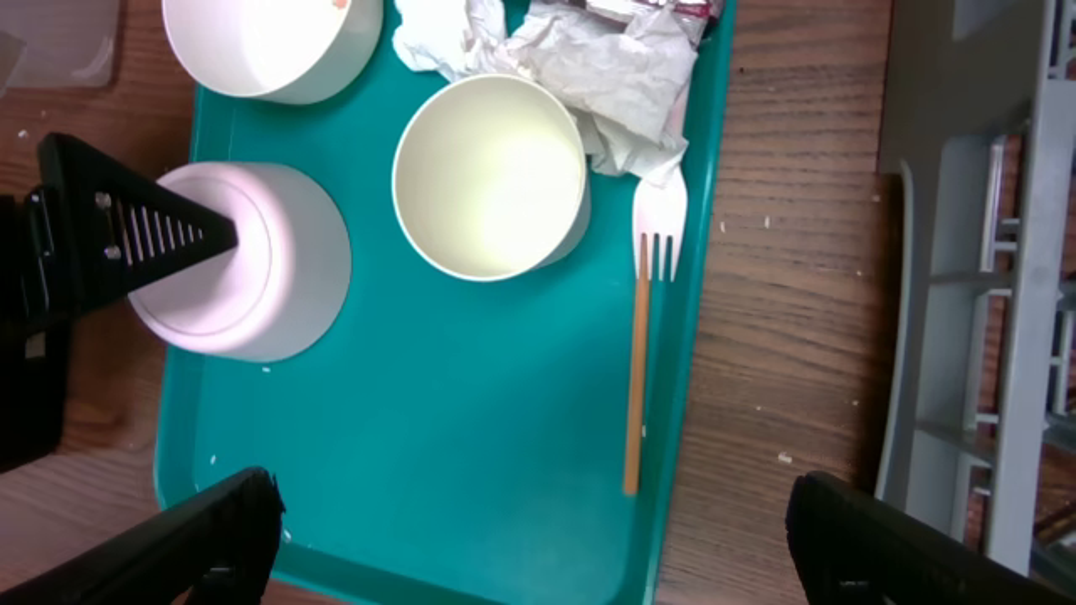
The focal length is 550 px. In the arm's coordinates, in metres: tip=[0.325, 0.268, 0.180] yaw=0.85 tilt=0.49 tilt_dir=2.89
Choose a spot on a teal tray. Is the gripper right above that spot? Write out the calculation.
Teal tray: pixel (436, 439)
Where the gripper would land: (619, 371)
Gap right in the image ≈ -0.099 m
Gap up in the image ≈ -0.042 m
Image right, in the arm's axes = (cos(yaw), sin(yaw)) = (cos(0.85), sin(0.85)) = (0.660, 0.751)
Image up, in the arm's axes = (-sin(yaw), cos(yaw)) = (-0.751, 0.660)
Move = gap right * image right + gap up * image up = -0.099 * (0.660, 0.751) + (-0.042) * (-0.751, 0.660) = (-0.034, -0.102) m
Goal = tip + move = (0.325, 0.268) + (-0.034, -0.102) = (0.291, 0.166) m
Distance to move = sqrt((-0.034)^2 + (-0.102)^2) = 0.108 m
Lined up (within 0.02 m)? 0.108 >= 0.02, so no
